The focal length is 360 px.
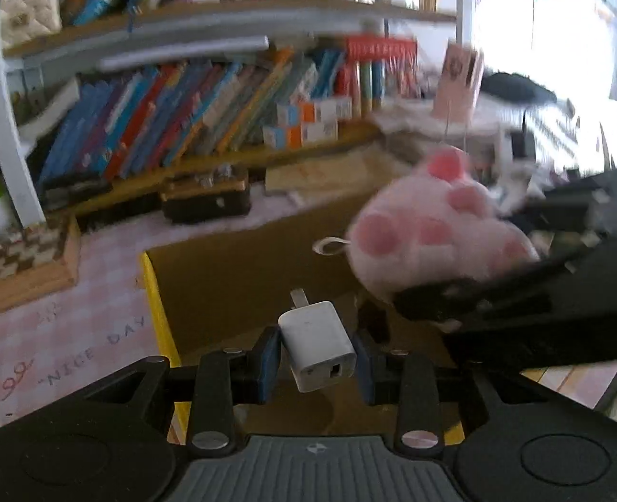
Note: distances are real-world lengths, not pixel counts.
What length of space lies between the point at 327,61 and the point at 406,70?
0.191m

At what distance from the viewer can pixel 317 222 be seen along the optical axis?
12.27 inches

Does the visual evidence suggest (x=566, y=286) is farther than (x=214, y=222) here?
No

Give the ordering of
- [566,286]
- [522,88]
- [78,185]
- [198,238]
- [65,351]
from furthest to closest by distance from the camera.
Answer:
1. [522,88]
2. [78,185]
3. [65,351]
4. [198,238]
5. [566,286]

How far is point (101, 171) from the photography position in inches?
21.73

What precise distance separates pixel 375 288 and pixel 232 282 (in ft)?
0.518

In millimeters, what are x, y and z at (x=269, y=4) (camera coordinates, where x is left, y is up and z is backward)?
(68, 413, -497)

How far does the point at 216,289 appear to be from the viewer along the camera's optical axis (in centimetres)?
29.3

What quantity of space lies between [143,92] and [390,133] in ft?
1.536

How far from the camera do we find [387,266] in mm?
165

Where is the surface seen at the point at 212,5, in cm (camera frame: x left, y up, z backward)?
(15.5, 39.1, -46.1)

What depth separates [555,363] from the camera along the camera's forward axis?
83 mm

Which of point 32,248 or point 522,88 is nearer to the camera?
point 32,248

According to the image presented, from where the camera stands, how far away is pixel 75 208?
498 millimetres

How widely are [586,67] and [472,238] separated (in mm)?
2518

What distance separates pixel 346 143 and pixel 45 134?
0.583 m

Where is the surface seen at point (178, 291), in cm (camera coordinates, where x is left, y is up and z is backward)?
(10.5, -3.3, -27.7)

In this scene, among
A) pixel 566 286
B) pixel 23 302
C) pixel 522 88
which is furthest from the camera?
pixel 522 88

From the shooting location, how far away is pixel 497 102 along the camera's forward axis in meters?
1.057

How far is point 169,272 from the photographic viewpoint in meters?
0.264

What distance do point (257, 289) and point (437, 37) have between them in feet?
3.133

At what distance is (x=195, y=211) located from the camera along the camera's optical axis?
502 millimetres

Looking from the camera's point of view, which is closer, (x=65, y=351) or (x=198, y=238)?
(x=198, y=238)
